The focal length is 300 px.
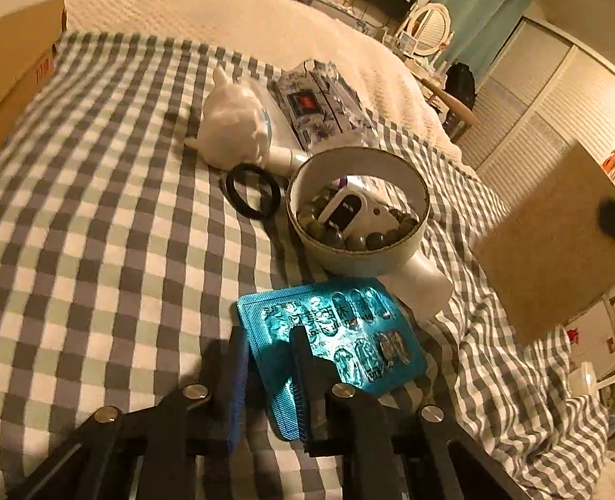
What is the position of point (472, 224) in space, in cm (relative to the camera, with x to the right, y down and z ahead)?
(21.9, -3.5, 34.5)

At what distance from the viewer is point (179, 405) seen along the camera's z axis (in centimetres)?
6.5

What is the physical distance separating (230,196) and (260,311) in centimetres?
7.2

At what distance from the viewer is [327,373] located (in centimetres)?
9.0

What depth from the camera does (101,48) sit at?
18.2 centimetres

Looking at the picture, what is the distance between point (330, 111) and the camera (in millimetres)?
233

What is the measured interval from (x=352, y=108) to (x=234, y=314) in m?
0.194

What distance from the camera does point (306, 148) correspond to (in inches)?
8.92

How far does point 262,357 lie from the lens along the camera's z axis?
0.113m

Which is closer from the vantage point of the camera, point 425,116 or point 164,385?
point 164,385

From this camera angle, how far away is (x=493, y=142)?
1938mm

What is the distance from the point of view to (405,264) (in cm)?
16.1

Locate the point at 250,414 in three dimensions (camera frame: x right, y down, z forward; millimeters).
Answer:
(-20, 63, 98)

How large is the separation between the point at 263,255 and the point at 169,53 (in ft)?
0.738

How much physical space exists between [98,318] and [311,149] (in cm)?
19.0

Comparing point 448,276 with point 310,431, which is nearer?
point 310,431

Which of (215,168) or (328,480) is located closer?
(328,480)

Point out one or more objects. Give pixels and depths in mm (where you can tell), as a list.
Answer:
- white tube (424, 281): 164 mm
- white bowl (393, 171): 166 mm
- white toy (232, 124): 153 mm
- checked cloth (86, 243): 95 mm
- black ring (251, 190)
- patterned packet (316, 106): 239 mm
